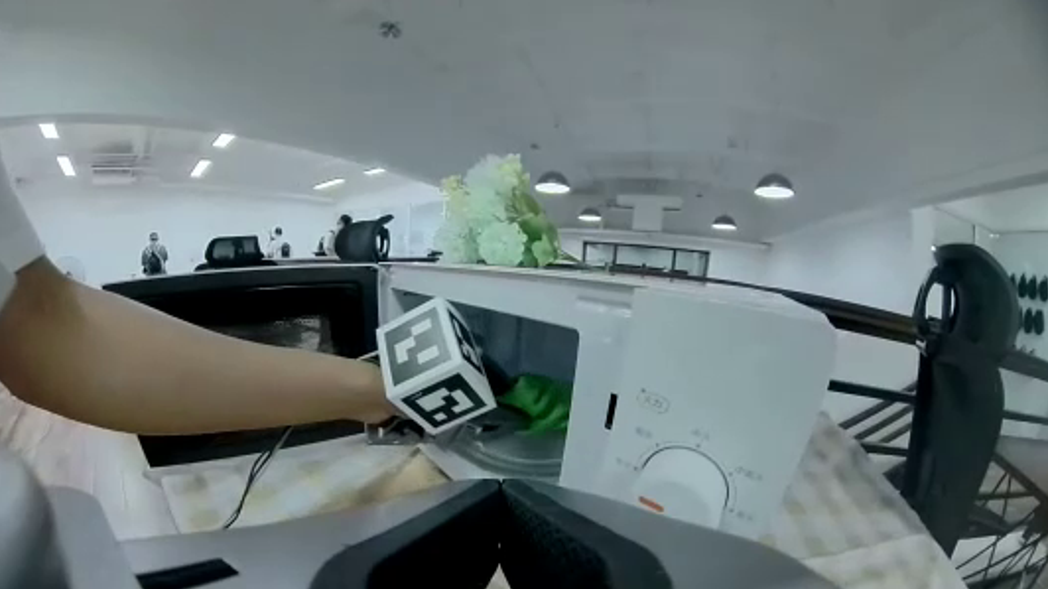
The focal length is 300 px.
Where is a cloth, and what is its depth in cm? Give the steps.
Pixel: (540, 400)
Opposite edges: (530, 430), (538, 376)
Size in the image = sqrt((538 - 530)^2 + (430 - 376)^2) = 55 px
True size ≈ 6.9 cm
Depth = focal length * true size / size in the image = 300 * 6.9 / 55 = 37.6 cm
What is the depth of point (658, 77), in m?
2.554
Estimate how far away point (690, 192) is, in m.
5.115
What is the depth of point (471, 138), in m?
4.122
